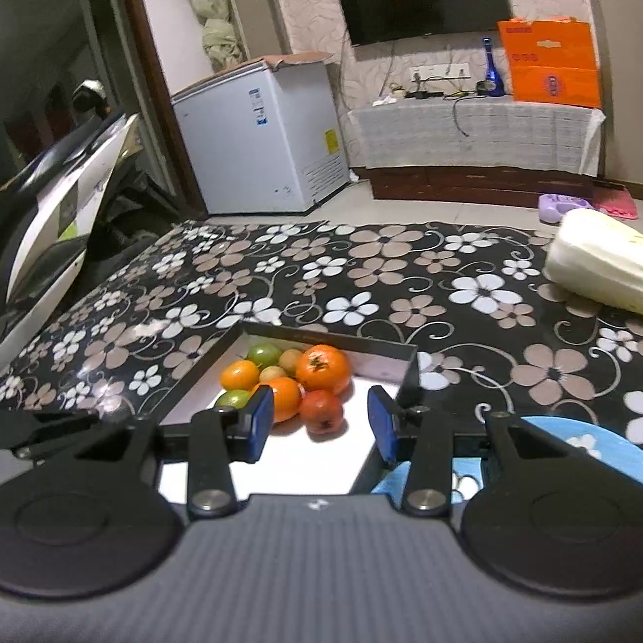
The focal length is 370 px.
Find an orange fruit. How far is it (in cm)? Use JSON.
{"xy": [241, 374], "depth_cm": 29.4}
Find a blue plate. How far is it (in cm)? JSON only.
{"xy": [609, 447], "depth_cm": 15.5}
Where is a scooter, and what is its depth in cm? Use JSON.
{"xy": [79, 210], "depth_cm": 97.0}
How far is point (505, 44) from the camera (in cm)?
109.1
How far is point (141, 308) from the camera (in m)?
0.50
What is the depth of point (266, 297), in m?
0.45
